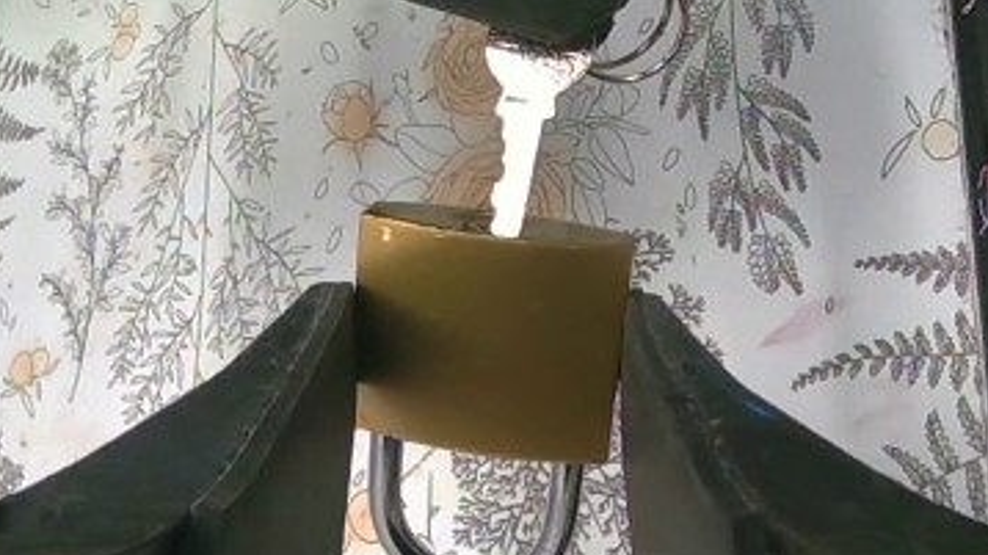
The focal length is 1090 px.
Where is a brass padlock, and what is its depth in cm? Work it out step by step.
Pixel: (487, 338)
Edges: (471, 450), (496, 239)
Apparent size = √((496 - 471)² + (450 - 239)²) = 212 px
Actual size ≈ 2.9 cm
Distance = focal length · actual size / apparent size = 1090 · 2.9 / 212 = 14.9 cm
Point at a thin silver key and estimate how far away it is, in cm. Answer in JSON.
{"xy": [536, 75], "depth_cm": 15.1}
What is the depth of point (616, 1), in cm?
14.3
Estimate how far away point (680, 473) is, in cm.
9.4
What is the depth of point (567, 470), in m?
0.153
